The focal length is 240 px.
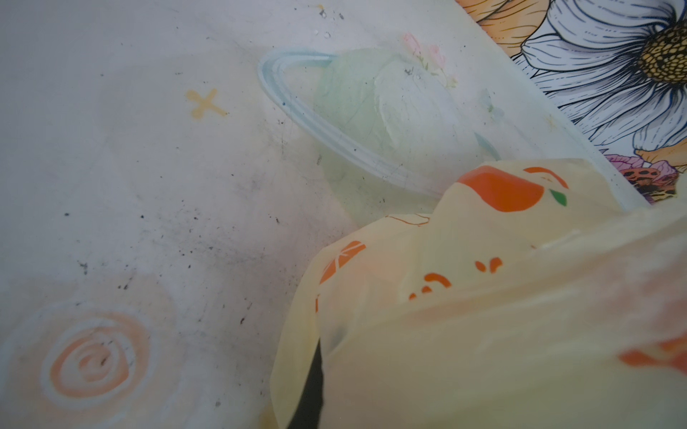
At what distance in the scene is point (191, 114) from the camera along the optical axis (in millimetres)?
147

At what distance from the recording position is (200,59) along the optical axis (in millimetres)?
158

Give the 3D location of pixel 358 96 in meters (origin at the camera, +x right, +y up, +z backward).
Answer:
(0.021, 0.090, -0.210)

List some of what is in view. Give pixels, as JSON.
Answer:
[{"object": "plastic bag", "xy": [482, 334]}]

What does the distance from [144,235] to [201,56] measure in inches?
4.43

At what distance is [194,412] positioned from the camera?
11.3 cm

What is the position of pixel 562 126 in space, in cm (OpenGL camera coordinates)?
(36.3, 11.9, -38.4)

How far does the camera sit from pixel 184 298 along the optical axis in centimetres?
12.2

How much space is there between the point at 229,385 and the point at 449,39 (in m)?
0.386

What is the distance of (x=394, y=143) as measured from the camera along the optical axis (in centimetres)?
21.4

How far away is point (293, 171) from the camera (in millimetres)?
166

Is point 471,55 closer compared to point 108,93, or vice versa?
point 108,93

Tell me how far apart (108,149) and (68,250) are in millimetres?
49

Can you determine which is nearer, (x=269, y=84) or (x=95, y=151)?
(x=95, y=151)

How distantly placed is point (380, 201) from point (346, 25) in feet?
0.529

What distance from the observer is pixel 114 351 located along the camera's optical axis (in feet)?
0.352

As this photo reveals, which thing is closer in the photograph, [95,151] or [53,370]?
[53,370]

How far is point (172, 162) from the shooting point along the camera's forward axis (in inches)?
5.34
